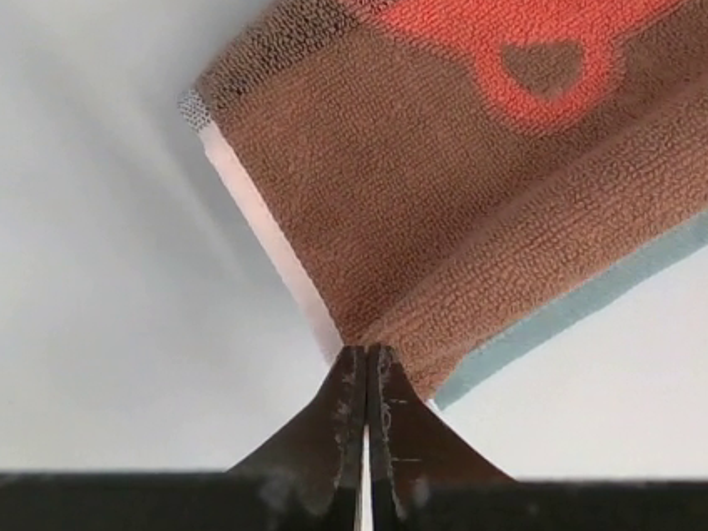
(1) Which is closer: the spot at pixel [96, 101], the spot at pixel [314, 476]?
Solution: the spot at pixel [314, 476]
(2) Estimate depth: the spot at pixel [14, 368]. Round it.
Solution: 23 cm
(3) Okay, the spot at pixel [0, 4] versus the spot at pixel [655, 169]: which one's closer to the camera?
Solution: the spot at pixel [655, 169]
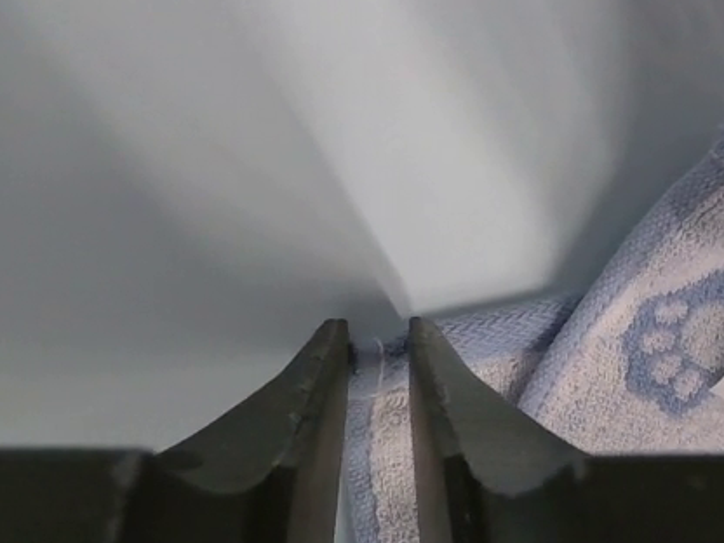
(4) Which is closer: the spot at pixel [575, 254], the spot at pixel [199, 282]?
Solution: the spot at pixel [199, 282]
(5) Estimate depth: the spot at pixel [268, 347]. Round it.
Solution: 15 cm
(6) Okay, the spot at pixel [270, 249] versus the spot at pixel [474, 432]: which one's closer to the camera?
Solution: the spot at pixel [474, 432]
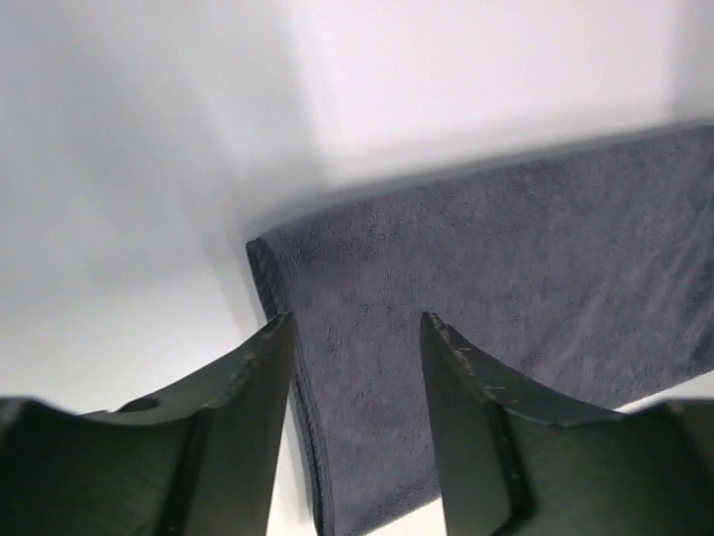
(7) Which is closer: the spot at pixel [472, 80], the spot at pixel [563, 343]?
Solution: the spot at pixel [472, 80]
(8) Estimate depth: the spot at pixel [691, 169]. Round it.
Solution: 25 cm
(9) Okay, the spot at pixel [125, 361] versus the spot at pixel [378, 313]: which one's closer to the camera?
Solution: the spot at pixel [125, 361]
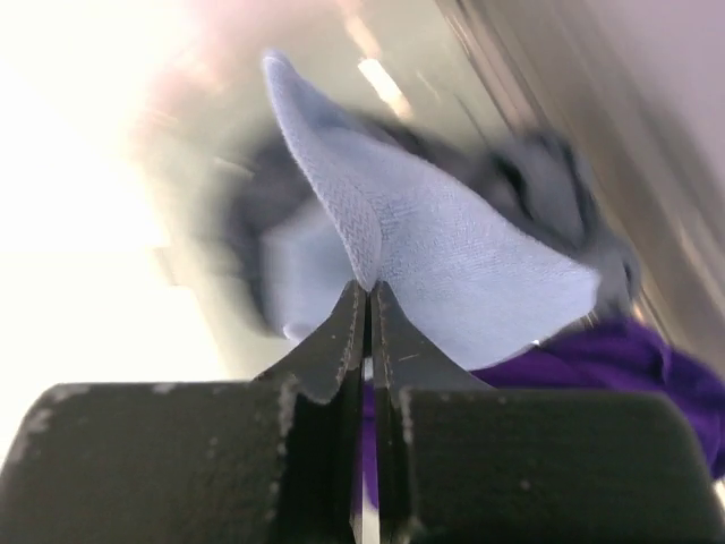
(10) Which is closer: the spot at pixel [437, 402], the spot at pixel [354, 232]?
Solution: the spot at pixel [437, 402]
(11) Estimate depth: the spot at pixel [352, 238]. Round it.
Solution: 15 cm
